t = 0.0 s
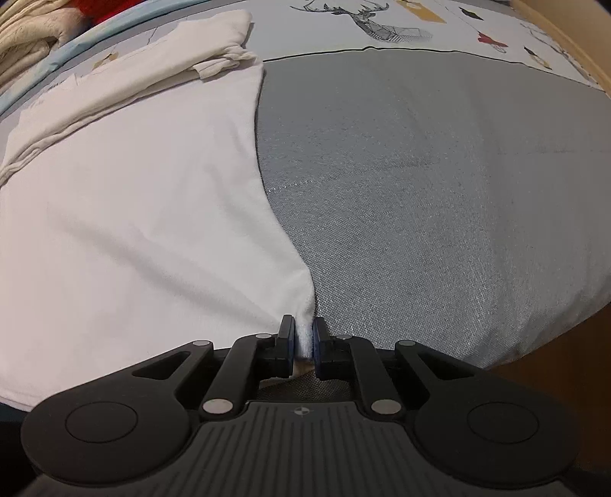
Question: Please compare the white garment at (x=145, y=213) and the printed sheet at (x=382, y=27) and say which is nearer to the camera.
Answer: The white garment

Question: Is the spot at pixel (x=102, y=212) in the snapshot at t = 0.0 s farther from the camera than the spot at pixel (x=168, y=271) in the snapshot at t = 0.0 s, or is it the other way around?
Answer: The spot at pixel (x=102, y=212) in the snapshot at t = 0.0 s

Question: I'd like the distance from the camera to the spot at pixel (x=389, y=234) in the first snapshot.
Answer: About 19.1 cm

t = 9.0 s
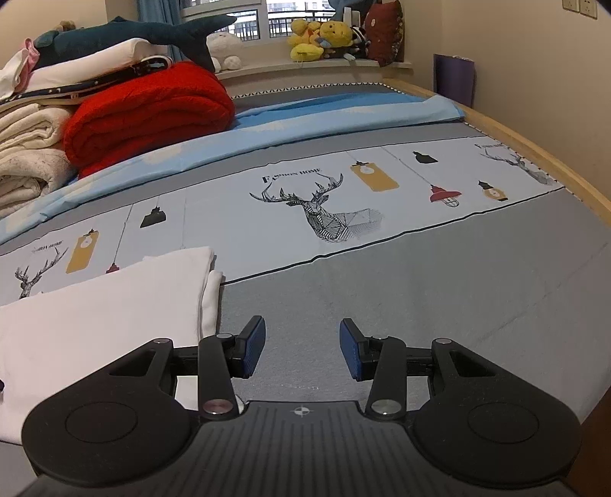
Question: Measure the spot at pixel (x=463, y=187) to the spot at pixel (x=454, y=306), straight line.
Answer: About 32.1 cm

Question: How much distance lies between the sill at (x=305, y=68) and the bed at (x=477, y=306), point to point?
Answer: About 132.2 cm

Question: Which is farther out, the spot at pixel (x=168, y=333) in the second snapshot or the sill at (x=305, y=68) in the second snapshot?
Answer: The sill at (x=305, y=68) in the second snapshot

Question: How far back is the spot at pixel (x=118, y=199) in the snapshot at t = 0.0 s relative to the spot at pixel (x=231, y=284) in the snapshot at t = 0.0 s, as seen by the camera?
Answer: About 3.8 cm

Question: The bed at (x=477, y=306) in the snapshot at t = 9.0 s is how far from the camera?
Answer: About 31.2 cm

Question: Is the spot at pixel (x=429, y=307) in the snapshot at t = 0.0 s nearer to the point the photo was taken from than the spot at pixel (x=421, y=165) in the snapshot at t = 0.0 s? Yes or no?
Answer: Yes

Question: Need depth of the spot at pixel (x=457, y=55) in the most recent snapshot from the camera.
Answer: About 105.1 cm

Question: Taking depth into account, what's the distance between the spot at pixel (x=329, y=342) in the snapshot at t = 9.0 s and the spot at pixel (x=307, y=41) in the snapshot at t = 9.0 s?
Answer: About 148.3 cm

